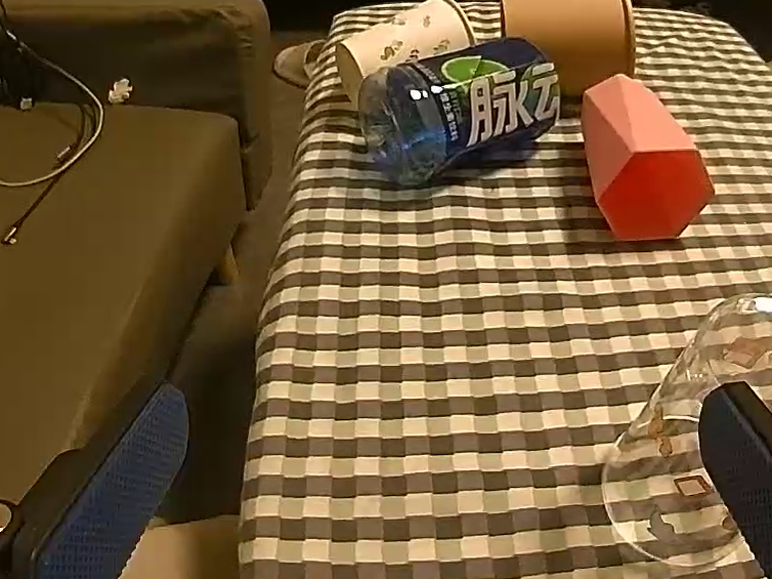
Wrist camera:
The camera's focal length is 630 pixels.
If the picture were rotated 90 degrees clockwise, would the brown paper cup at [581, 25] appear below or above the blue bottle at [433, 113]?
below
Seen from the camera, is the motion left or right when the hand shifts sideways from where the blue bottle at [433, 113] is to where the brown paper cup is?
right
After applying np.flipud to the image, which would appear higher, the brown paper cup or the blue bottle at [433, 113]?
the blue bottle
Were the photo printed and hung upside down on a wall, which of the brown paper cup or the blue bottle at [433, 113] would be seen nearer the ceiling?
the blue bottle
